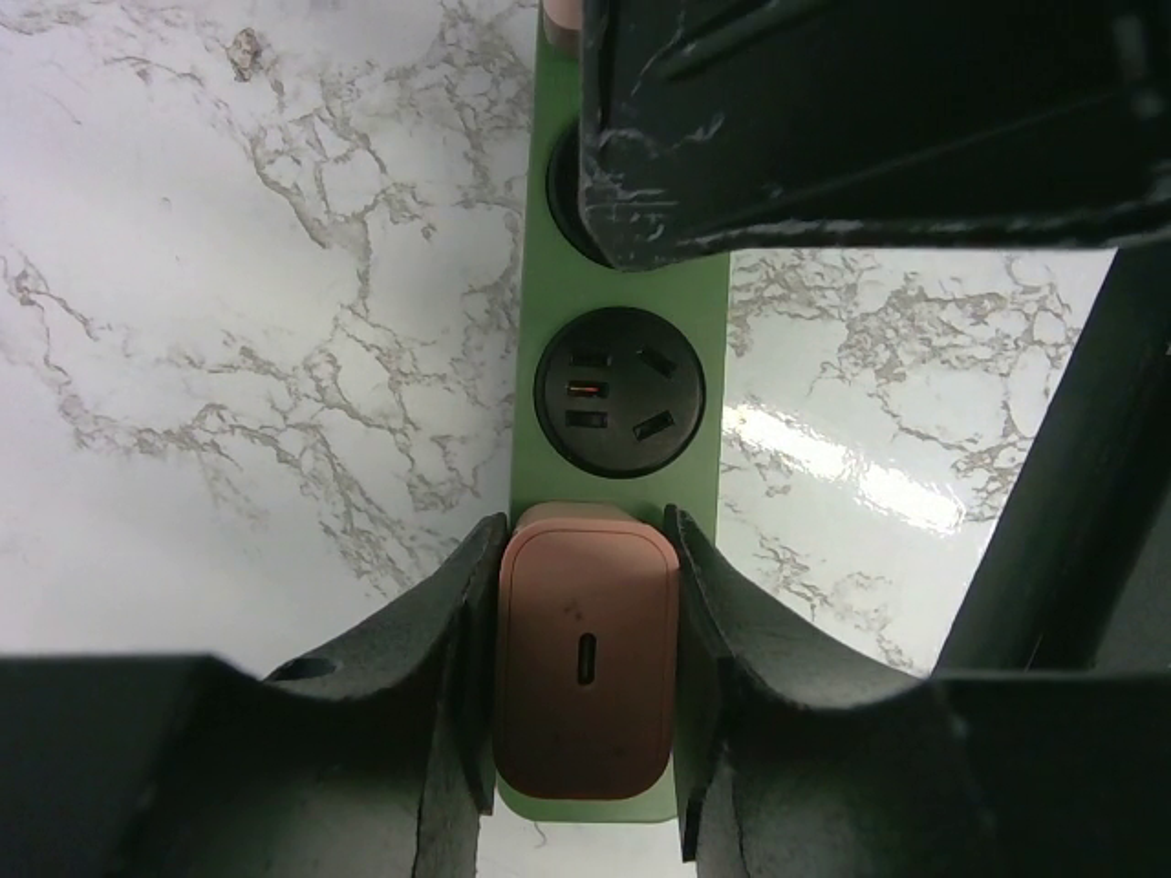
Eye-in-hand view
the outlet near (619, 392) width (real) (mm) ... 36
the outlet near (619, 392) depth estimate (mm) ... 153
